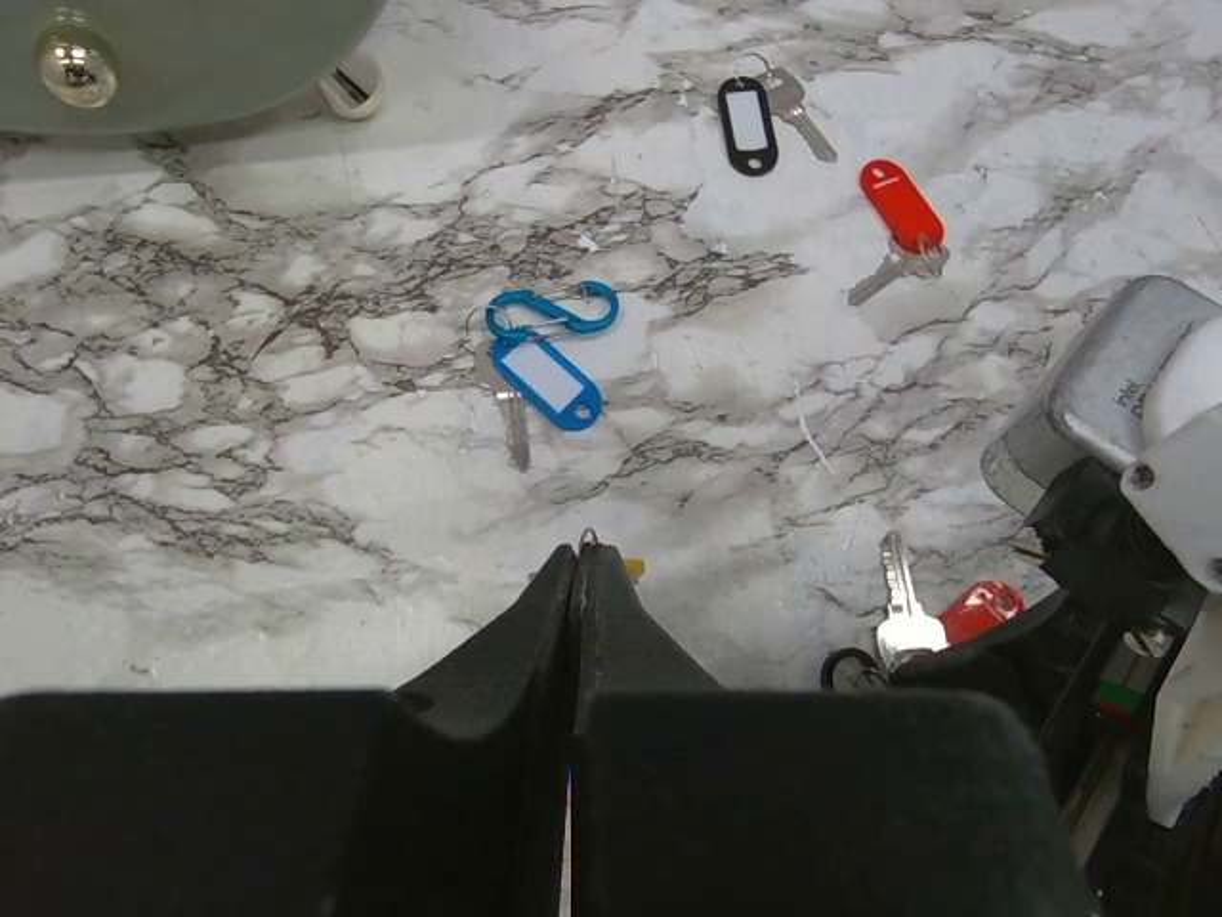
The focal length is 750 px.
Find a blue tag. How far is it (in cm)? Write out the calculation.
Location: (531, 363)
Opposite edges: (507, 342), (593, 421)
Span in pixels = sqrt((593 - 507)^2 + (421 - 342)^2) = 117 px
Actual span ≈ 4.5 cm
Depth = focal length * actual span / span in pixels = 750 * 4.5 / 117 = 28.8 cm
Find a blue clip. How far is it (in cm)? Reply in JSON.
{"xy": [516, 297], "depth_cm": 28.8}
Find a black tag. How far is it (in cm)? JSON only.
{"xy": [745, 109], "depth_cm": 32.8}
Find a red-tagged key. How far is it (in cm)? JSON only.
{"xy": [905, 211], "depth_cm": 32.2}
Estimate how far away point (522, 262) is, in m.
0.299
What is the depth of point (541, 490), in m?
0.274
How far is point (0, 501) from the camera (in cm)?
25.4
